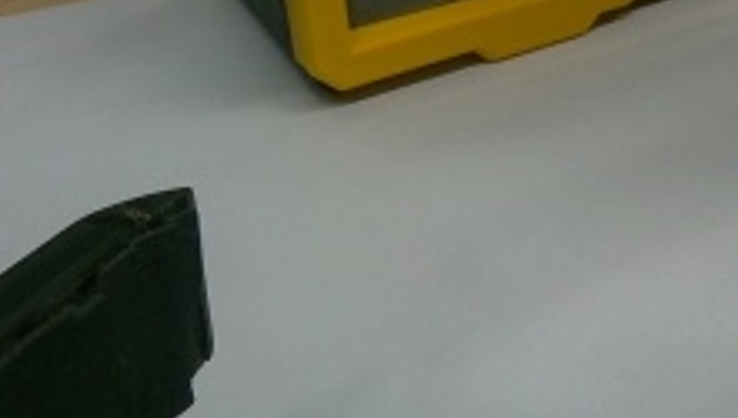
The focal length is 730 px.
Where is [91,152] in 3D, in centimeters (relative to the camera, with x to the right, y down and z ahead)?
(-9.7, -2.0, 27.8)

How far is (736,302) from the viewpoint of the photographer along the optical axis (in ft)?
0.634

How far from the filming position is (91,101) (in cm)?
30.4

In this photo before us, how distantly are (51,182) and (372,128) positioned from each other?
0.110 meters

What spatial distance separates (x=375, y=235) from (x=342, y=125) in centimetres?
6.2

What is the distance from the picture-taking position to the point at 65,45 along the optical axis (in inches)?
13.49

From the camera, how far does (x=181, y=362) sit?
0.275 ft

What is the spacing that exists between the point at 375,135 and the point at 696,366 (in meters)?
0.140

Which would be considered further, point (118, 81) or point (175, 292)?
point (118, 81)

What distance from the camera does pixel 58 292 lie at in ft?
0.227

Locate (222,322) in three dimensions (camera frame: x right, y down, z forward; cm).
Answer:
(-3.9, 3.1, 21.1)

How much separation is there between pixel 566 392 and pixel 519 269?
0.044 metres

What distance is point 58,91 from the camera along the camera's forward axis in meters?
0.312

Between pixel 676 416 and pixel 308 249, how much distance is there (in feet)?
0.384

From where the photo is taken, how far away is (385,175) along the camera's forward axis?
25.2cm

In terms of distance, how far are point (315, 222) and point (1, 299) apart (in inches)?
6.68

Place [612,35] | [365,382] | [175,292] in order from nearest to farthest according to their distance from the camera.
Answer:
[175,292] → [365,382] → [612,35]

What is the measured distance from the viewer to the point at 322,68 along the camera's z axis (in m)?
0.271

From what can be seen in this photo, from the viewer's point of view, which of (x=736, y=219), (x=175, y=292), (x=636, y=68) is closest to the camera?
(x=175, y=292)

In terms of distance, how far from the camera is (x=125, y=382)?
7.5 centimetres

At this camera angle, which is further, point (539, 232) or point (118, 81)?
point (118, 81)

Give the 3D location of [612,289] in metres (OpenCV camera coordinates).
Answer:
(0.071, 0.023, 0.203)

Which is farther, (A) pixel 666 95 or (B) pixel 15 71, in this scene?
(B) pixel 15 71
